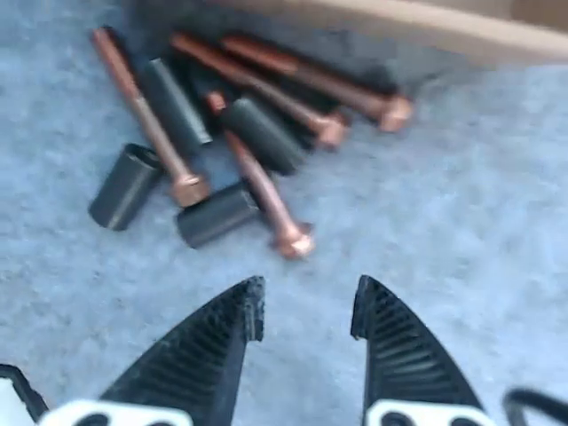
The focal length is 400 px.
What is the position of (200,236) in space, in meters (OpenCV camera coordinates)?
(-0.039, 0.010, 0.167)

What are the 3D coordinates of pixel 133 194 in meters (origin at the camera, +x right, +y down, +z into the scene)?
(-0.065, -0.007, 0.162)

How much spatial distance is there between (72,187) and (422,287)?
0.533ft

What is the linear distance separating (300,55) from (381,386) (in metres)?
0.123

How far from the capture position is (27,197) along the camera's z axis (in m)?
0.178

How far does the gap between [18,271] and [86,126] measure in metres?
0.080

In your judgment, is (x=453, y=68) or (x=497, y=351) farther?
(x=497, y=351)

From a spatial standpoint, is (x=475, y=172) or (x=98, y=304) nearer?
(x=475, y=172)

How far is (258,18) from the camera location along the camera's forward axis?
15.4cm

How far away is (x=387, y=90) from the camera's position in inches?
6.28

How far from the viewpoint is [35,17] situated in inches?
6.13

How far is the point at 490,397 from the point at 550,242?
0.278ft

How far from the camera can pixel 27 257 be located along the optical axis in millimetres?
187

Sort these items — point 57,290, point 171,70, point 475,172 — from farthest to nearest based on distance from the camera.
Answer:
point 57,290, point 475,172, point 171,70

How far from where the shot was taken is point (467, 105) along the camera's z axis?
160 millimetres

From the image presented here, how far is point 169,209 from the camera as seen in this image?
177 millimetres

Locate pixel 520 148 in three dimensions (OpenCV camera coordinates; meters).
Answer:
(0.093, -0.026, 0.164)

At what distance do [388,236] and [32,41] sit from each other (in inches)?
6.56

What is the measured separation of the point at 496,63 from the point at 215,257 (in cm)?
14.2

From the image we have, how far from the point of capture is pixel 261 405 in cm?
20.8

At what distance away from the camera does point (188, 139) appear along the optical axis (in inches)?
6.03

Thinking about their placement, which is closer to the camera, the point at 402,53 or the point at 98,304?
the point at 402,53

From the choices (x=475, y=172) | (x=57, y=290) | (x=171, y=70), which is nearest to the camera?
(x=171, y=70)
